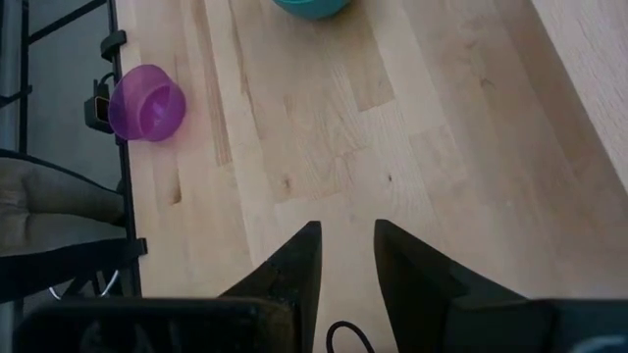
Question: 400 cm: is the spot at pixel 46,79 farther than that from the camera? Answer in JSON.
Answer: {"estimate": false}

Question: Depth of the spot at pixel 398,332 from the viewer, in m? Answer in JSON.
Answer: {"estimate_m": 0.082}

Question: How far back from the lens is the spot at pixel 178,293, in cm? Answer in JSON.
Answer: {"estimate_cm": 43.8}

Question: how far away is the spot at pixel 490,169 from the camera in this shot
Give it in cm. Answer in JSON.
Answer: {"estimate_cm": 34.3}

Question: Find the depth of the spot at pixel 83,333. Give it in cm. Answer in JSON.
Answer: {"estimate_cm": 3.6}

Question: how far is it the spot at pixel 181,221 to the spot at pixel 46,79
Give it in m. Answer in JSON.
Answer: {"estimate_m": 2.386}

